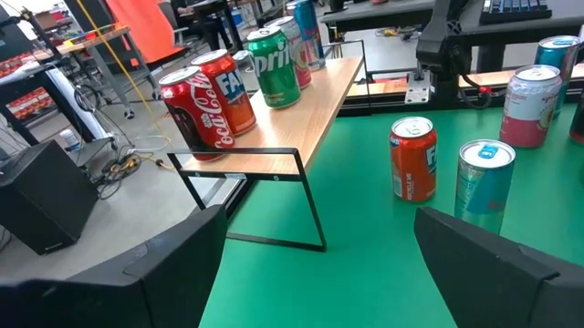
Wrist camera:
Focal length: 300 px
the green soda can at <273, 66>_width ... 0.061m
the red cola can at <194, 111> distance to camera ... 0.373m
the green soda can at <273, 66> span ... 0.126m
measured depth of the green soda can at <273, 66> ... 0.459m
